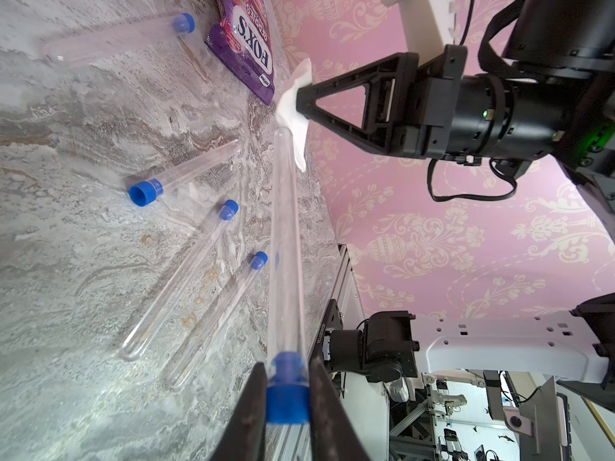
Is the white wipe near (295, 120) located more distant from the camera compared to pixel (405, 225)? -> no
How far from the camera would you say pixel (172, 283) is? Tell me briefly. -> 20.1 centimeters, roughly.
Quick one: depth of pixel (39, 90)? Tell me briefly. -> Looks like 13.7 centimeters.
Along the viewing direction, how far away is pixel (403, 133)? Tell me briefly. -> 18.4 centimeters.
